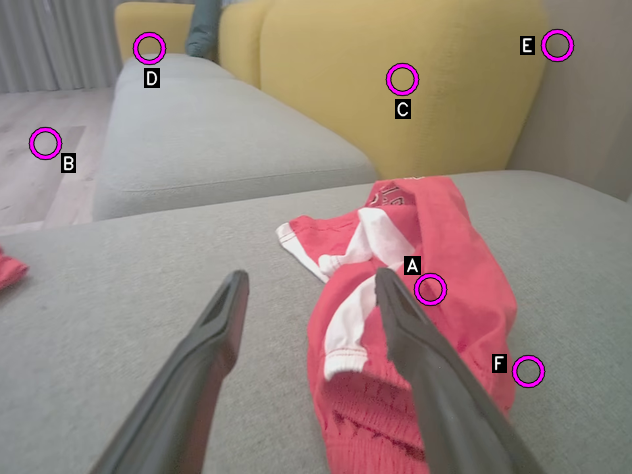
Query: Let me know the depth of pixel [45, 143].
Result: The depth of pixel [45, 143] is 164.2 cm.
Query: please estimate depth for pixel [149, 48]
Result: Looking through the camera, pixel [149, 48] is about 229.9 cm away.
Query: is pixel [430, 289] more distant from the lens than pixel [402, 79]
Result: No
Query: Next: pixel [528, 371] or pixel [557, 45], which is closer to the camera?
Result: In this photo, of pixel [528, 371] and pixel [557, 45], the one closer to the camera is pixel [528, 371].
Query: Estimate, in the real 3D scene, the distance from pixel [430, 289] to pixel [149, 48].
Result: The straight-line distance between pixel [430, 289] and pixel [149, 48] is 282.2 cm.
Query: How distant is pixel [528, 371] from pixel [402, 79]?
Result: A string stretched from pixel [402, 79] to pixel [528, 371] would measure 60.9 cm.
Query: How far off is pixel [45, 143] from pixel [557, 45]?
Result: The distance of pixel [557, 45] from pixel [45, 143] is about 216.9 cm.
